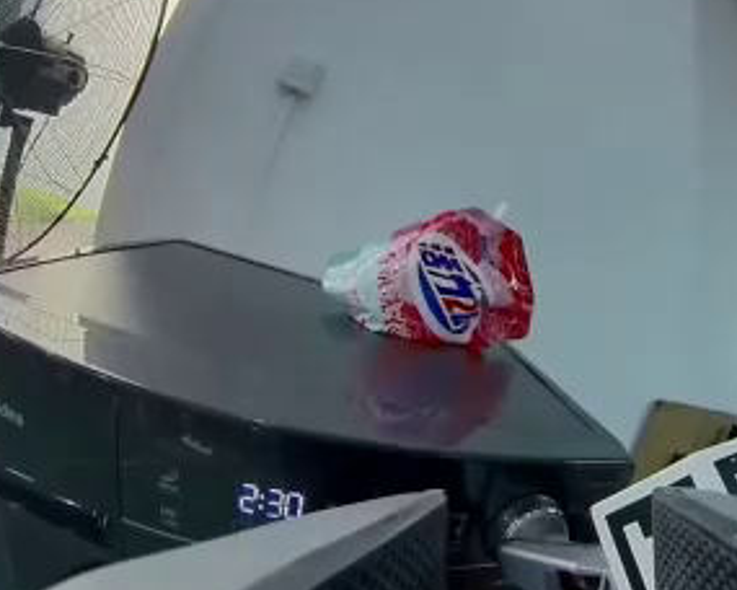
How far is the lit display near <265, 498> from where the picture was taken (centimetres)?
24.4 cm
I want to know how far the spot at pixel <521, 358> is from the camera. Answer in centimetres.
54.7 cm
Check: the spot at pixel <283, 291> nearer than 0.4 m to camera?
no
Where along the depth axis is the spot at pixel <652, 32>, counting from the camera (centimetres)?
84.8 cm
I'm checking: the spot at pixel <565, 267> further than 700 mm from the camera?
yes
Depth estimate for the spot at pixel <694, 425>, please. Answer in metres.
1.052 m
